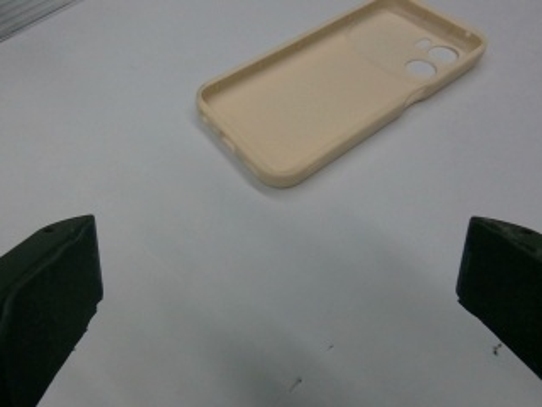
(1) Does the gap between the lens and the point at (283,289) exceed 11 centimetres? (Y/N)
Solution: Y
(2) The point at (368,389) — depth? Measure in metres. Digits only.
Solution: 0.137
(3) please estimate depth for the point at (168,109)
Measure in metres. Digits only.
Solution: 0.209
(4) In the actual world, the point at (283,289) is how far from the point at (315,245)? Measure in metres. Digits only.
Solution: 0.025
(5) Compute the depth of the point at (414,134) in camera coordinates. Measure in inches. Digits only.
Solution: 7.9
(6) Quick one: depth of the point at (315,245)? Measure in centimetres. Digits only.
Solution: 16.7
